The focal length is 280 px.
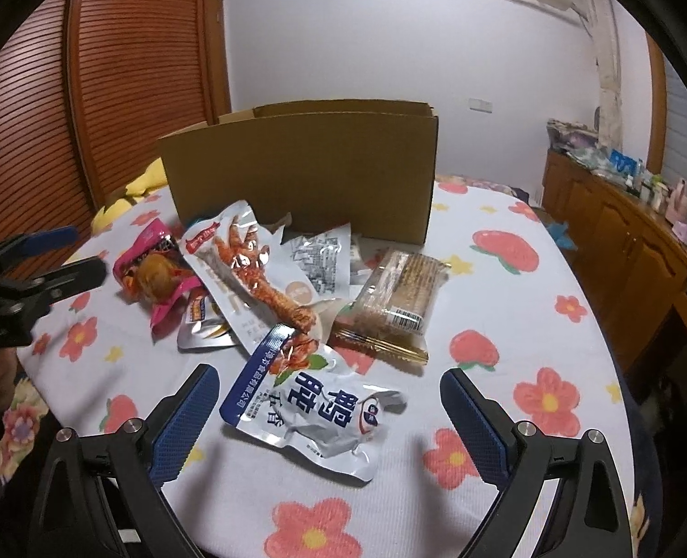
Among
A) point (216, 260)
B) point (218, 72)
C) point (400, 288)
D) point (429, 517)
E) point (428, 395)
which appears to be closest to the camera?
point (429, 517)

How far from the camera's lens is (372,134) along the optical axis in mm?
202

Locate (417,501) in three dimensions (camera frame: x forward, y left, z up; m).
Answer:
(0.097, -0.036, -0.102)

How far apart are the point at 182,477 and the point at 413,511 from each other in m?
0.12

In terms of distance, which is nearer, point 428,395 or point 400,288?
point 428,395

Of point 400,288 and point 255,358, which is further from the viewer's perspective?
point 400,288

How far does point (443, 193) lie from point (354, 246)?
0.677 ft

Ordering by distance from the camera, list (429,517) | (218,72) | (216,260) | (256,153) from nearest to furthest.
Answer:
(429,517)
(216,260)
(256,153)
(218,72)

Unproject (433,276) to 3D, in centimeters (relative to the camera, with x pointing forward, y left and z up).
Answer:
(19.2, -6.4, 0.2)

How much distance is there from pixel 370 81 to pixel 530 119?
1198mm

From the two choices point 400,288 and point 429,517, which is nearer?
point 429,517

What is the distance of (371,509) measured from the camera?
3.75 inches

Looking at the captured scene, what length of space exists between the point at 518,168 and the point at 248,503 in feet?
7.60

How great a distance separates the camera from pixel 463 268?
23.1cm

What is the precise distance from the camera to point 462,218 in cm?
30.7

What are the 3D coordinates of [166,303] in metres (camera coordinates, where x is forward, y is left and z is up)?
(0.180, 0.133, -0.017)

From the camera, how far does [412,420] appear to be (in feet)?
0.43

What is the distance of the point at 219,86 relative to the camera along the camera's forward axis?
1664 mm

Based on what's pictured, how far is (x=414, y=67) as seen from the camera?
1481 mm

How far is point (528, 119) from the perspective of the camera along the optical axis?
1.45m

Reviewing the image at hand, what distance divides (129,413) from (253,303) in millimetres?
117

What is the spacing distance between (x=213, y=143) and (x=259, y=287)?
16.7 cm

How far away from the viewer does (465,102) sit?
5.068ft
